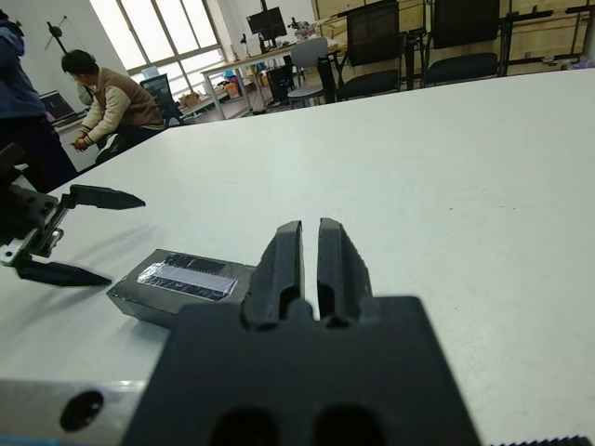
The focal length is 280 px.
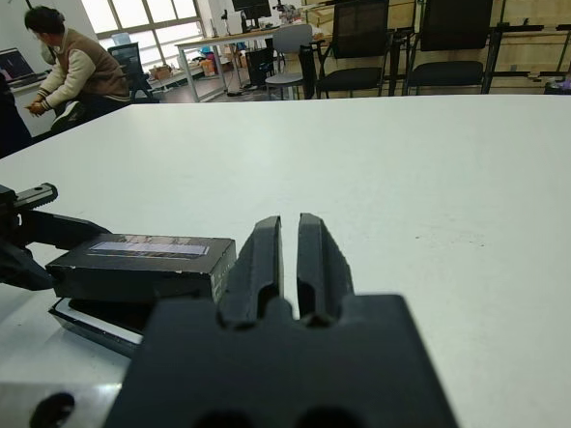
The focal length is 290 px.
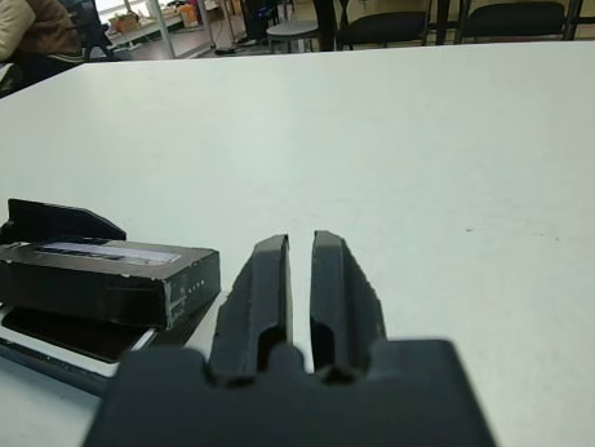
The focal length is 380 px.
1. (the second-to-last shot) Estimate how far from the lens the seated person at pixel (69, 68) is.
2096 millimeters.
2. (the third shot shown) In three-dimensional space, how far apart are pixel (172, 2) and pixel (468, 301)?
5025 millimeters.
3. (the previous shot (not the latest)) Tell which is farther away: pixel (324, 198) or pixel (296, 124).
Pixel (296, 124).
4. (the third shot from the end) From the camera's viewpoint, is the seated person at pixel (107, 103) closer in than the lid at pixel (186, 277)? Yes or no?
No.
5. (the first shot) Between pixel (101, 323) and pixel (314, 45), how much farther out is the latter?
1954 millimeters.
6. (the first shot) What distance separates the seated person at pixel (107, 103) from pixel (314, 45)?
1673 millimeters.
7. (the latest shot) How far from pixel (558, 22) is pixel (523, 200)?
2033 millimeters.
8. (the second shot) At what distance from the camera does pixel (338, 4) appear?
2174 millimeters.
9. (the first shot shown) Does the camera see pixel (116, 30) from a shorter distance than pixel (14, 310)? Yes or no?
No.
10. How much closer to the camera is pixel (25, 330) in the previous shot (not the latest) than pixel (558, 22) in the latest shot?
1561 millimeters.
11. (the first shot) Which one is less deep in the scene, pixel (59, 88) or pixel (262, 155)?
Pixel (262, 155).
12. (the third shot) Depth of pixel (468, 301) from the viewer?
188 millimeters.
